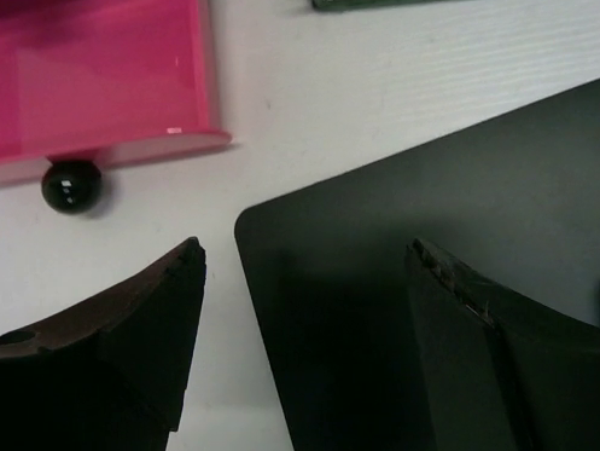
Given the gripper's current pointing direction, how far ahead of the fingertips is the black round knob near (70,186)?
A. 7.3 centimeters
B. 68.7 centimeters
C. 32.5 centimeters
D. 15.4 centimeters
A
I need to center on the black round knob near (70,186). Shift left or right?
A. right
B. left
B
